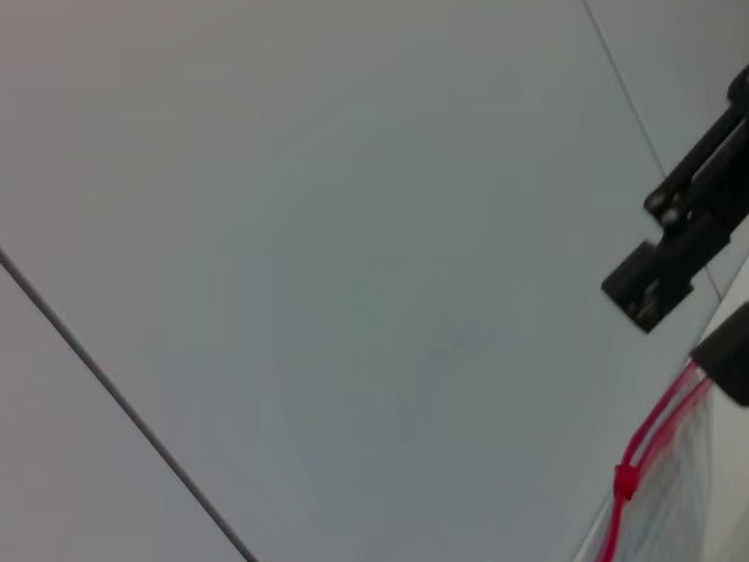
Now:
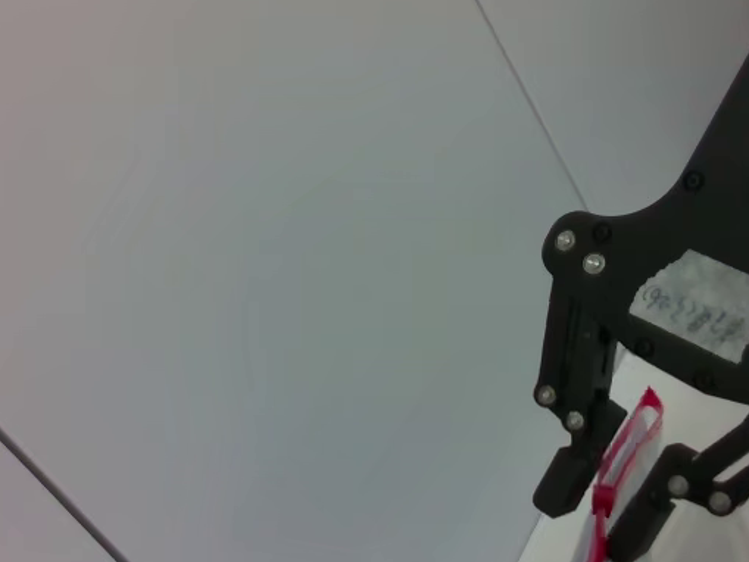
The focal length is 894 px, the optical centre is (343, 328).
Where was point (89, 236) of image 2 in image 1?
[191, 188]
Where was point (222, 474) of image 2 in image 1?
[305, 430]
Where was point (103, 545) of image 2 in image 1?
[193, 490]
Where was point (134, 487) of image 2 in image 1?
[223, 436]
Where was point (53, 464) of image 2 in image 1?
[150, 408]
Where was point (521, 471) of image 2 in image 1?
[591, 450]
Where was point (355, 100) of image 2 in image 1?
[449, 68]
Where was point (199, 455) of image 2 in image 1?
[284, 410]
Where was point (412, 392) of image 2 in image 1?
[489, 363]
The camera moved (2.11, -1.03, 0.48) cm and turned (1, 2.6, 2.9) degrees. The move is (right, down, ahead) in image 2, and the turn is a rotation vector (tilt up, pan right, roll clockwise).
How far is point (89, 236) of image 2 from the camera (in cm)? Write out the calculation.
In image 1: (191, 188)
Lens distortion: small
With the camera's turn undone = (191, 188) rotated by (-1, -2.6, -2.9) degrees = (143, 212)
Parallax in x = 143 − 89 = 54 px
Pixels from centre = 143 − 343 = -200 px
Depth = (focal length × move right − pixels from centre × move ahead) / parallax = (894 × 2.11 − (-200) × 0.48) / 54 = (1886.34 − (-96)) / 54 = 1982.34 / 54 = 36.7 cm
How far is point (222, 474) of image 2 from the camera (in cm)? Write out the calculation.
In image 1: (305, 430)
Lens distortion: small
With the camera's turn undone = (305, 430) rotated by (-1, -2.6, -2.9) degrees = (270, 449)
Parallax in x = 270 − 222 = 48 px
Pixels from centre = 270 − 343 = -73 px
Depth = (focal length × move right − pixels from centre × move ahead) / parallax = (894 × 2.11 − (-73) × 0.48) / 48 = (1886.34 − (-35.04)) / 48 = 1921.38 / 48 = 40.0 cm
